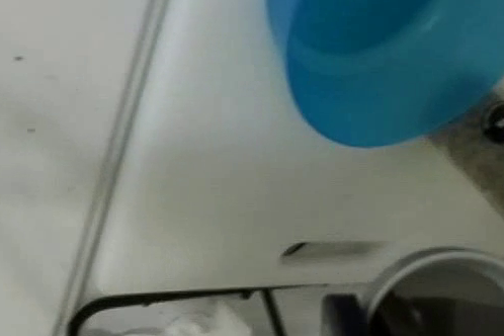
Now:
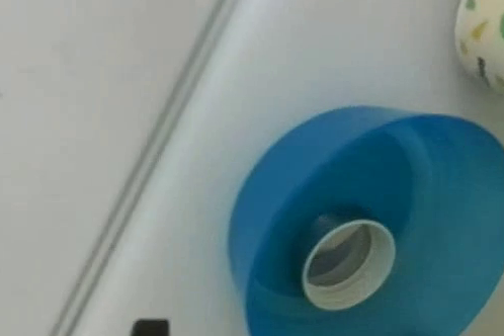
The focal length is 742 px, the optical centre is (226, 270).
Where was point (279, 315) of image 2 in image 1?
[326, 75]
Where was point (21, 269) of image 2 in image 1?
[73, 70]
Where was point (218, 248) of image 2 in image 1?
[257, 18]
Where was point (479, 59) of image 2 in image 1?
out of view
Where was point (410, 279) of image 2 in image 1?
[457, 20]
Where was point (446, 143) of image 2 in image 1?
out of view
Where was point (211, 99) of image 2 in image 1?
out of view
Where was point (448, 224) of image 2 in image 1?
out of view
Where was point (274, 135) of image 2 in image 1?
out of view
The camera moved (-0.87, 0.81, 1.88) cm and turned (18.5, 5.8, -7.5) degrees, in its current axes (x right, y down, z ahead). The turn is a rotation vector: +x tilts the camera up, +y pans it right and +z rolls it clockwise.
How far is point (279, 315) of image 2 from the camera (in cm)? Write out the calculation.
In image 1: (326, 75)
Lens distortion: small
With the camera's turn undone = (326, 75) rotated by (-18.5, -5.8, 7.5) degrees = (256, 328)
Disparity in x = 256 - 279 = -23 px
Pixels from centre = 256 - 226 = 30 px
Depth = (focal length · move right - pixels from centre · move ahead) / disparity = (742 · (-0.87) - 30 · 1.88) / (-23) = (-645.54 - 56.4) / (-23) = -701.94 / (-23) = 30.5 cm
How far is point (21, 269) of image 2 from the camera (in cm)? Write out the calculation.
In image 1: (73, 70)
Lens distortion: small
With the camera's turn undone = (73, 70) rotated by (-18.5, -5.8, 7.5) degrees = (12, 289)
Disparity in y = 289 - 269 = 20 px
Pixels from centre = 289 - 270 = 19 px
Depth = (focal length · move down - pixels from centre · move ahead) / disparity = (742 · 0.81 - 19 · 1.88) / 20 = (601.02 - 35.72) / 20 = 565.3 / 20 = 28.3 cm
